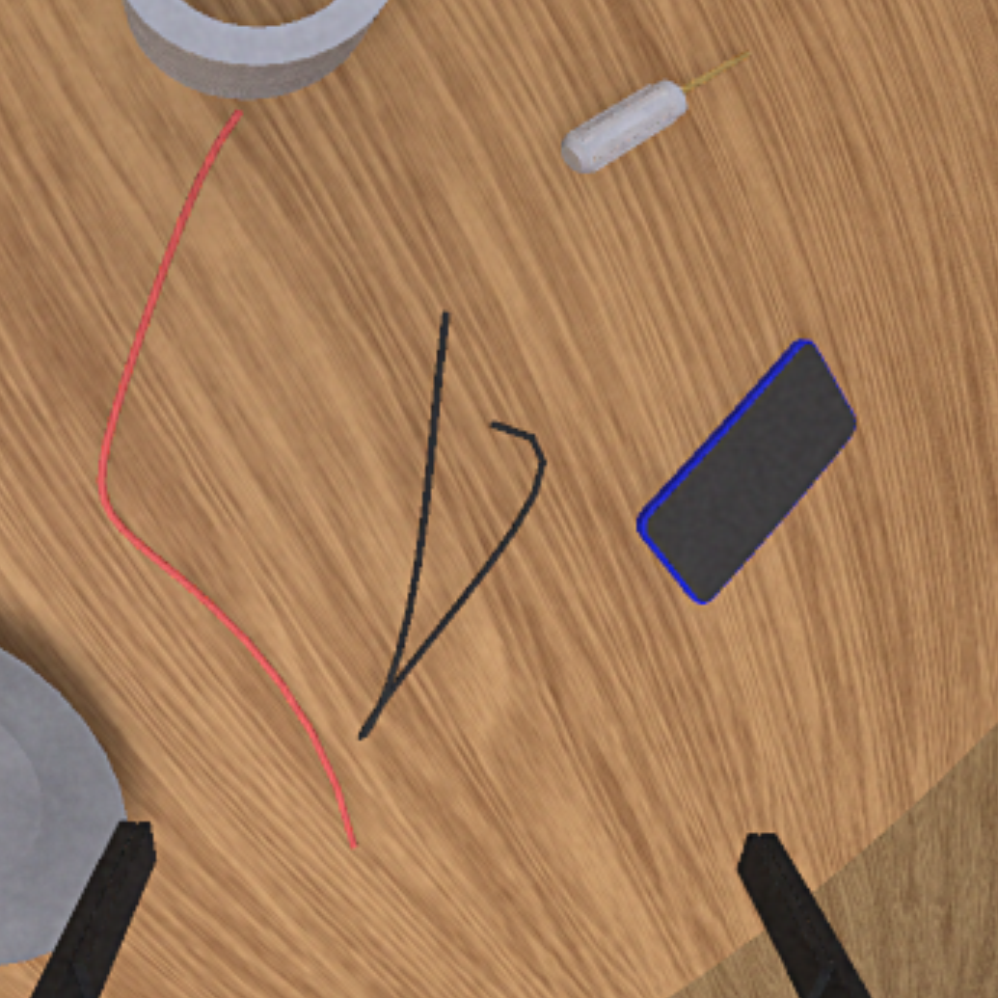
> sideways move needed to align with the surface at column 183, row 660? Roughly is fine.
0.11 meters left
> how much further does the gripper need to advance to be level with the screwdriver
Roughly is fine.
0.24 meters
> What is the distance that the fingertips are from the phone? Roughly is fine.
0.32 meters
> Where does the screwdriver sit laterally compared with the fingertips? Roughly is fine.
0.09 meters right
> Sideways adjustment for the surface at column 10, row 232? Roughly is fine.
0.17 meters left
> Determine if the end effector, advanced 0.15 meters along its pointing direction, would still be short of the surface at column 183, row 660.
yes
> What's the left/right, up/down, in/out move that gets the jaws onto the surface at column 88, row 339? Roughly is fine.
0.14 meters left / 0.08 meters up / 0.20 meters forward
